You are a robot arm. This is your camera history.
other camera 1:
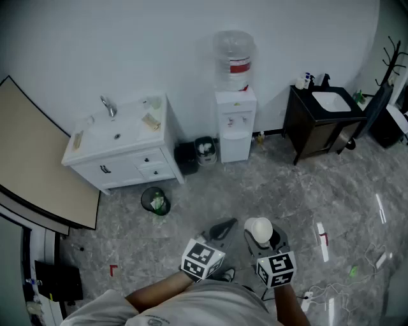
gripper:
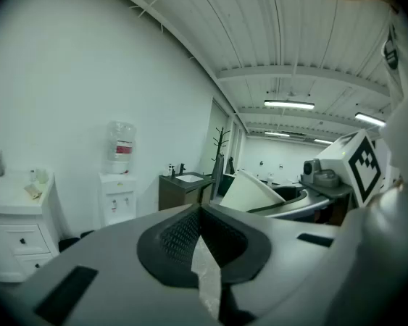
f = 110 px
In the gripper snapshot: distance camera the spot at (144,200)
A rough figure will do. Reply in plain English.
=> The distance between the lens and the spot at (144,200) is 1.3 m.
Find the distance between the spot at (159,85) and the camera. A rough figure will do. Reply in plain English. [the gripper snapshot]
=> Along the camera's viewing axis, the spot at (159,85) is 1.1 m out.
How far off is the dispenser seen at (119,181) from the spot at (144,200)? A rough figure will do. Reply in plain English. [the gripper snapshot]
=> Going straight from the spot at (144,200) to the dispenser seen at (119,181) covers 0.7 m.
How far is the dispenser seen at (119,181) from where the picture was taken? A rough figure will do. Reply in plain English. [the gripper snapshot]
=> Measured from the camera, the dispenser seen at (119,181) is 0.7 m away.
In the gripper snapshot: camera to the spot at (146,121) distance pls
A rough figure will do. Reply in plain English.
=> The spot at (146,121) sits 1.1 m from the camera.
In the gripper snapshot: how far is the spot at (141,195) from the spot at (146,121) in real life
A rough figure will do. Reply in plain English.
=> The estimated distance from the spot at (141,195) to the spot at (146,121) is 0.9 m.
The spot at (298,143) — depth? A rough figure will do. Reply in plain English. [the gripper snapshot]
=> The camera sees the spot at (298,143) at a depth of 4.1 m.
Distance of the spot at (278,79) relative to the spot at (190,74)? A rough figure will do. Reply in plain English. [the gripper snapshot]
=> Going straight from the spot at (190,74) to the spot at (278,79) covers 1.8 m.
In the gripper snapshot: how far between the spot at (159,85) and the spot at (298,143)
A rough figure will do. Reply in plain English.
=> The distance of the spot at (159,85) from the spot at (298,143) is about 5.8 m.
